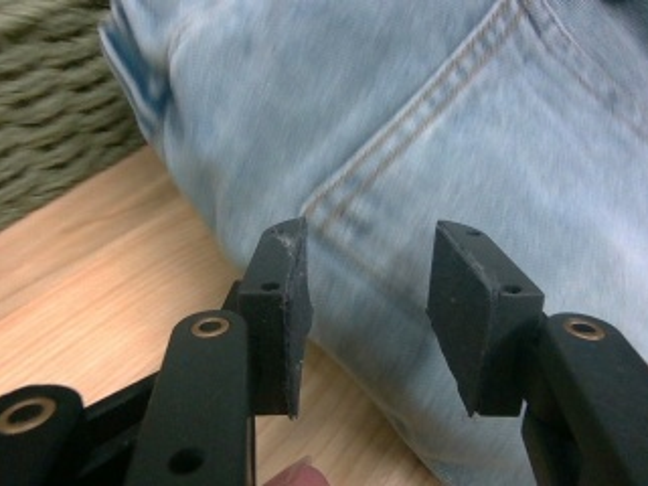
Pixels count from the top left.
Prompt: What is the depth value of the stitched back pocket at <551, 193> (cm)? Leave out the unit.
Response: 12.7

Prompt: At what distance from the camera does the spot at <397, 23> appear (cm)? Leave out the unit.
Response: 12.7

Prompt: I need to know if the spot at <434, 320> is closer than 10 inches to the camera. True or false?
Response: True.

